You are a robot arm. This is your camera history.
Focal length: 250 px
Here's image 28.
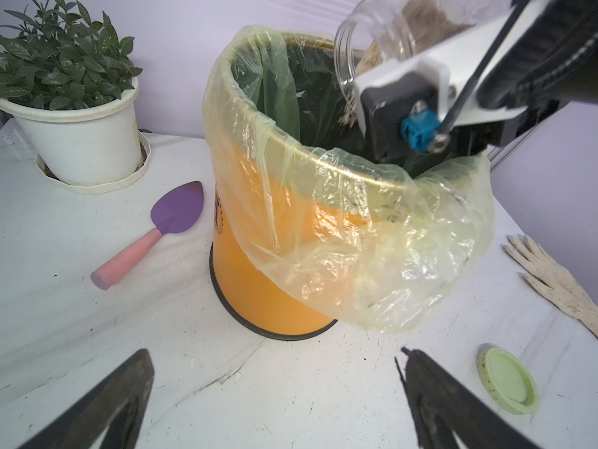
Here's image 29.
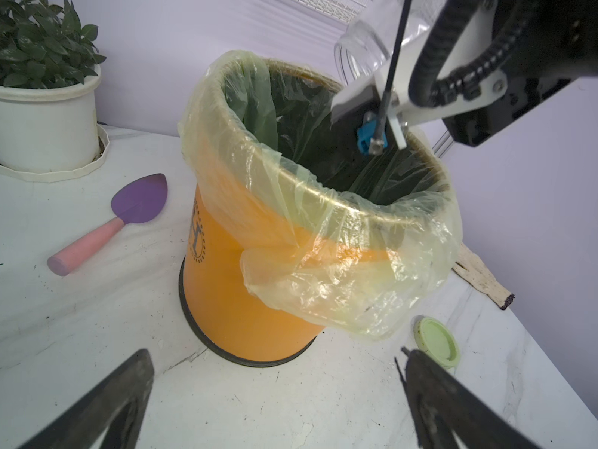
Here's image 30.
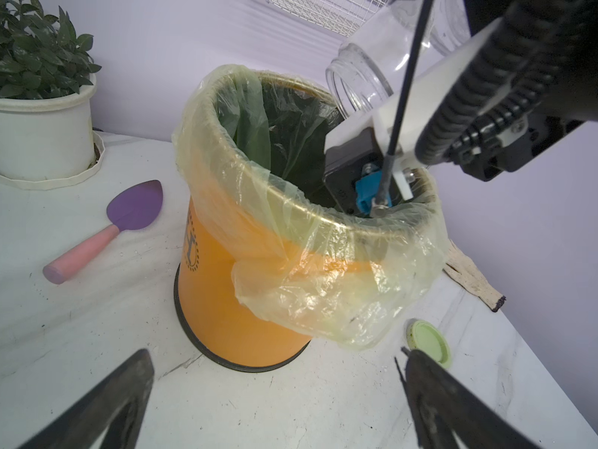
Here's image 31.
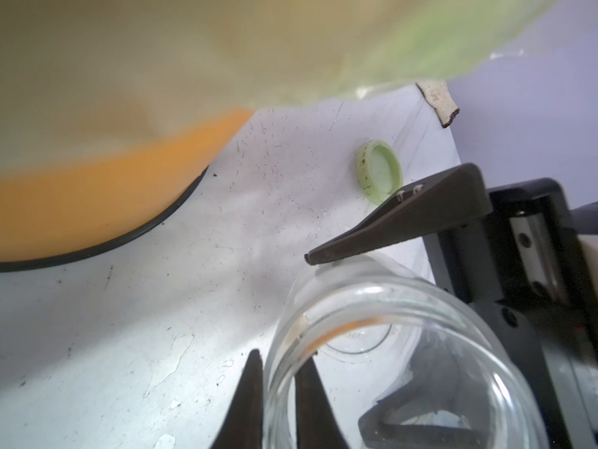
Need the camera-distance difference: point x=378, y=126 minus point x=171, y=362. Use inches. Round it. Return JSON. {"estimate_in": 8}
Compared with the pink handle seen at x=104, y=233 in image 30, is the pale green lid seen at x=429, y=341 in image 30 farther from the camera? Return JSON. {"estimate": true}
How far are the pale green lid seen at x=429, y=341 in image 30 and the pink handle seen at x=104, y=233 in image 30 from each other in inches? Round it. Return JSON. {"estimate_in": 22}
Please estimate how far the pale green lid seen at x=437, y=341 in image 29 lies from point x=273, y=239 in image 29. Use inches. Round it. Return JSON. {"estimate_in": 17}
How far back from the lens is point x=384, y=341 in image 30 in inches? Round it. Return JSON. {"estimate_in": 18}
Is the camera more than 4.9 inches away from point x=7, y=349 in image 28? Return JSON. {"estimate": true}
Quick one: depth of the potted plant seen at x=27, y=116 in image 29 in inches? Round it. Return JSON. {"estimate_in": 11}
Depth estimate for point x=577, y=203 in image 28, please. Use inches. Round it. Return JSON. {"estimate_in": 24}
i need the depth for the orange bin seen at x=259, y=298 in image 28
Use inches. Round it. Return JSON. {"estimate_in": 11}
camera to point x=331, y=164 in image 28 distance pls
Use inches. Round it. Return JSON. {"estimate_in": 6}
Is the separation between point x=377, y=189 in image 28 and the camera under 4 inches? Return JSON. {"estimate": false}
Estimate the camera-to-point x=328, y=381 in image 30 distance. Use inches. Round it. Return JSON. {"estimate_in": 14}
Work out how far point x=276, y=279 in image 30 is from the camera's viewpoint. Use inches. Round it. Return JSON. {"estimate_in": 6}
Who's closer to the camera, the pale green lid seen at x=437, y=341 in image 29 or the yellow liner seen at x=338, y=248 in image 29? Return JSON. {"estimate": "yellow liner"}
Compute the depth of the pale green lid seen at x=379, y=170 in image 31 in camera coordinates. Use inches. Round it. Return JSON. {"estimate_in": 13}
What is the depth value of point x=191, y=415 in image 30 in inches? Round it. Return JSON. {"estimate_in": 11}
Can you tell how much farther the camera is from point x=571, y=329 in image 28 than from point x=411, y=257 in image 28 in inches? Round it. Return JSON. {"estimate_in": 14}
